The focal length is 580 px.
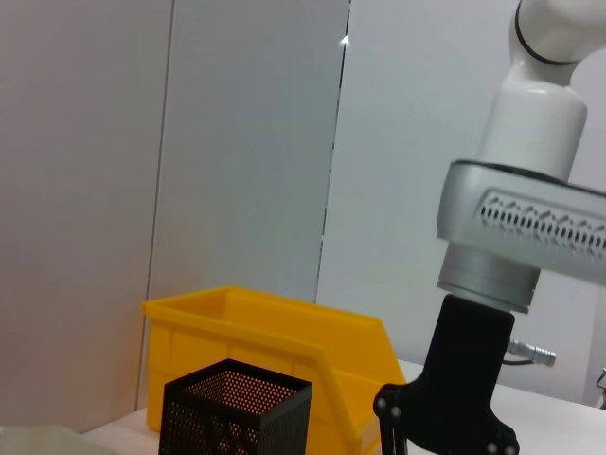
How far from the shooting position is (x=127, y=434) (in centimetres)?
53.1

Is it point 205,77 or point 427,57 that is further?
point 427,57

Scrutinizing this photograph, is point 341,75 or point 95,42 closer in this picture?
point 95,42

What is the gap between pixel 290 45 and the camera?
759 mm

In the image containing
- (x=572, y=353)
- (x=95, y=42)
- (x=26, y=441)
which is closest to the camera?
(x=26, y=441)

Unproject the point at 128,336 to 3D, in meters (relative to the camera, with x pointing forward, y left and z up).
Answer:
(0.555, 0.161, -0.102)

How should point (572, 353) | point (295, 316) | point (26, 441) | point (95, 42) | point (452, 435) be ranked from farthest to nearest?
point (572, 353)
point (295, 316)
point (95, 42)
point (26, 441)
point (452, 435)

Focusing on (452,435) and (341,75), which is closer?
(452,435)

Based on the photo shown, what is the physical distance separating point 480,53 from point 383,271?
1.134ft

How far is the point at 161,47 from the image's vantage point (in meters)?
0.547

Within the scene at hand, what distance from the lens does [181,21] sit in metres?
0.566

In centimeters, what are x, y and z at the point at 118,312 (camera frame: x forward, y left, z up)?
(53.9, 16.5, -7.7)

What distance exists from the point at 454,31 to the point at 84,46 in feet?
1.843

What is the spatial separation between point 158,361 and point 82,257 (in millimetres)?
116

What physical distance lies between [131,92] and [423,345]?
56.9cm

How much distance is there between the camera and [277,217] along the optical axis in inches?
30.94

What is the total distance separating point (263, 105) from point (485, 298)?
450 millimetres

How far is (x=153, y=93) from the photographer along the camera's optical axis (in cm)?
54.3

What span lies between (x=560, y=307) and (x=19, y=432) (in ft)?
2.219

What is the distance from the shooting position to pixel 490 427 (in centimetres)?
34.5

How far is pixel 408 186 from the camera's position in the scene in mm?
871

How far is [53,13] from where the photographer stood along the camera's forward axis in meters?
0.439

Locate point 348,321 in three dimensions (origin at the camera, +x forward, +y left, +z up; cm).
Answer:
(56.9, -5.2, -9.1)
